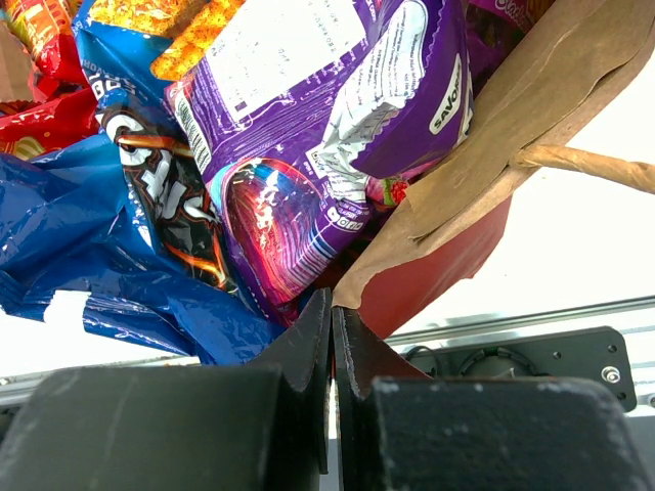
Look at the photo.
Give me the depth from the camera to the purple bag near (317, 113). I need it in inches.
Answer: Roughly 5.5 in from the viewpoint.
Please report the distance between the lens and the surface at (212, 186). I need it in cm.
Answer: The surface at (212, 186) sits about 16.3 cm away.
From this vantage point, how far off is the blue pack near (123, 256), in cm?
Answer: It's 17.0 cm away.
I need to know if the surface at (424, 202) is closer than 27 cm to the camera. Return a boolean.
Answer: true
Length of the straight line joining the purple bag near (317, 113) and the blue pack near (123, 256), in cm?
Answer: roughly 10.3 cm
